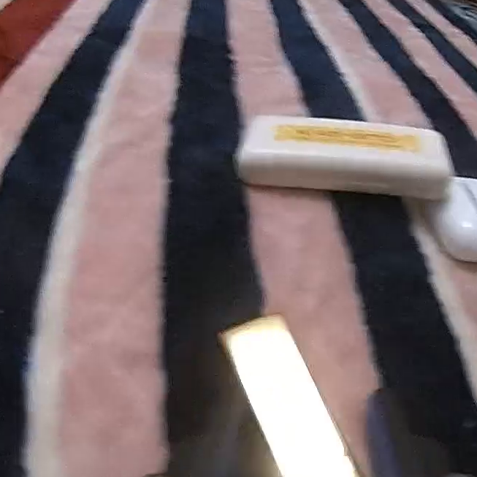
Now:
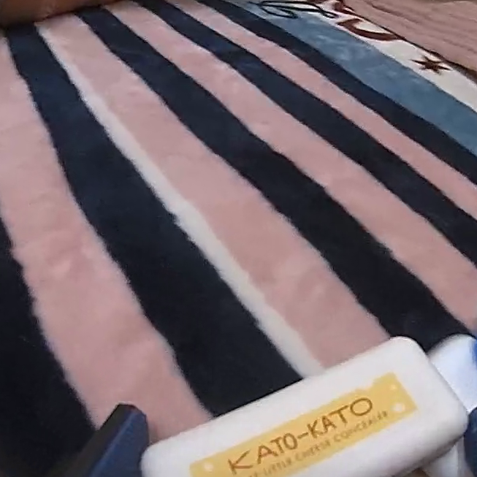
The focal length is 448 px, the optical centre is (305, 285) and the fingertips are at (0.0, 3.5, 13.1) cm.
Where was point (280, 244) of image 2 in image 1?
[407, 109]
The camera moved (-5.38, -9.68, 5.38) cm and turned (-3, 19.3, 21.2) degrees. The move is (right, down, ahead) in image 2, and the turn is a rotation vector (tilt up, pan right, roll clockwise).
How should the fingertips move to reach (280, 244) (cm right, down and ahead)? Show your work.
In image 1: (407, 109)
Lens distortion: too large to triangulate
Depth by eye ≈ 18.0 cm
Right of the camera = (x - centre x) * depth / focal length = (280 - 305) * 18.0 / 448 = -1.0 cm
Down from the camera = (y - centre y) * depth / focal length = (244 - 285) * 18.0 / 448 = -1.6 cm
From the fingertips = (right, down, depth) - fingertips = (-1.0, -1.6, 18.0) - (0.0, 3.5, 13.1) = (-1.0, -5.1, 4.9) cm
Between the fingers? no
